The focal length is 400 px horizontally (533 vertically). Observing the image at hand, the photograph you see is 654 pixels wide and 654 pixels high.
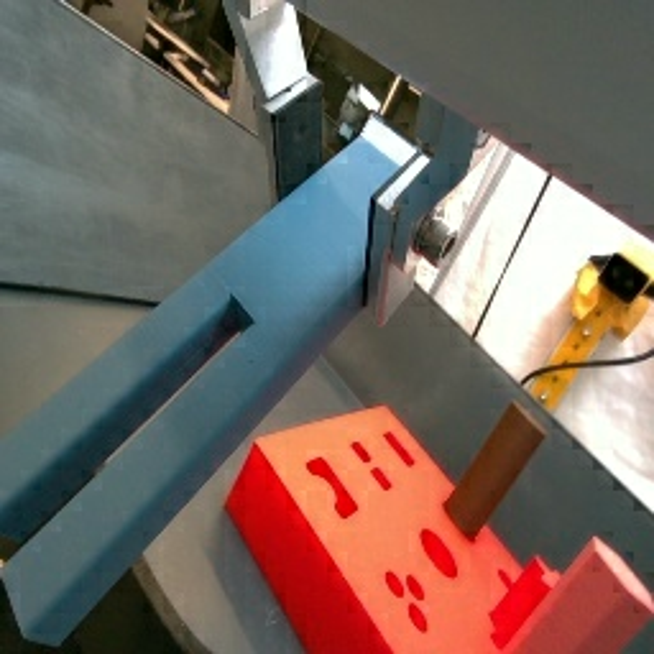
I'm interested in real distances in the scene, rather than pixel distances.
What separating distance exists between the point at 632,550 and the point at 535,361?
0.20 meters

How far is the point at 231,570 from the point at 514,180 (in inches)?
22.46

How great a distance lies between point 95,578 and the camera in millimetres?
134

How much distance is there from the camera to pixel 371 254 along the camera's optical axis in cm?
17.5

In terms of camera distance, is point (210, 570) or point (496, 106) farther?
point (210, 570)

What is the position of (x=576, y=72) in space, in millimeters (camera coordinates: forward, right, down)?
(85, 55, -41)

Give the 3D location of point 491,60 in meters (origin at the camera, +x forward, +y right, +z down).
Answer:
(0.096, 0.042, -0.049)

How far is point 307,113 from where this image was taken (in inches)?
7.98

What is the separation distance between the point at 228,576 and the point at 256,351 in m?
0.15

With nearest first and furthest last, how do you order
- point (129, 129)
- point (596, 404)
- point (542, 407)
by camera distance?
point (129, 129) → point (542, 407) → point (596, 404)

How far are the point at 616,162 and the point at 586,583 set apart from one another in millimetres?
183

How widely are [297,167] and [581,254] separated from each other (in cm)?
49.3

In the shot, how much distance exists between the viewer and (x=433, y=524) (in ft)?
1.13

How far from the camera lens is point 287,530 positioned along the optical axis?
262mm

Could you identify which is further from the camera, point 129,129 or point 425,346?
point 425,346

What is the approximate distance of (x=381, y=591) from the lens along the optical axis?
0.25 metres

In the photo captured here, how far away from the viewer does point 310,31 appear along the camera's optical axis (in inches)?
162.18

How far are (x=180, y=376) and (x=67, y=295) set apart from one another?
24.0 cm

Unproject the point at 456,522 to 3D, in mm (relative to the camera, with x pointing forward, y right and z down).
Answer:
(367, 126, 136)

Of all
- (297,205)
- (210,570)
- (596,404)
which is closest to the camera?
(297,205)

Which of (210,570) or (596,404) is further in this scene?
(596,404)

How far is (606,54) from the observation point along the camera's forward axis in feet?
0.26

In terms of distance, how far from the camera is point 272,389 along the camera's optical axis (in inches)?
6.60
